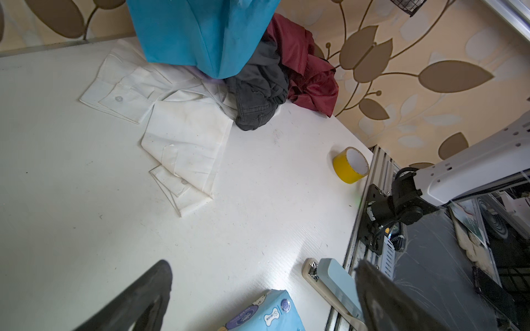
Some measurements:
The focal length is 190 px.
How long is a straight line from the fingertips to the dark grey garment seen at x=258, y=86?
41.1 centimetres.
